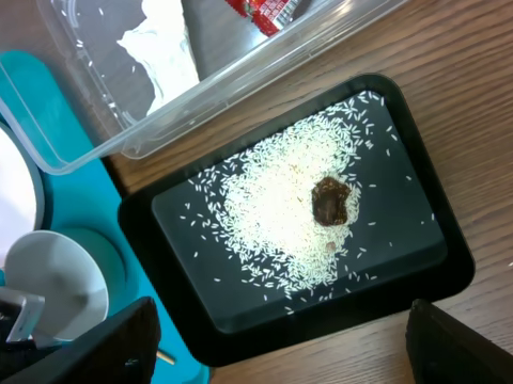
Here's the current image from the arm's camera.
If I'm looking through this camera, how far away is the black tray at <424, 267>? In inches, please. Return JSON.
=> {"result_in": 12.4}
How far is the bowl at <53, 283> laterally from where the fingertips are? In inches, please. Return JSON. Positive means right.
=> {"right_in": -10.0}
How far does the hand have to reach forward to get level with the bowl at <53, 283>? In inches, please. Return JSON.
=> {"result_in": 9.1}
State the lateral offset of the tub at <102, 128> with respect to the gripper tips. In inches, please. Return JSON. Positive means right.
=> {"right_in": -7.1}
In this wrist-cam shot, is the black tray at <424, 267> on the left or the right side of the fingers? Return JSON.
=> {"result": "right"}
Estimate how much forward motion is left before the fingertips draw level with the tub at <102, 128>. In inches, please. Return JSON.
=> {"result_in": 10.4}
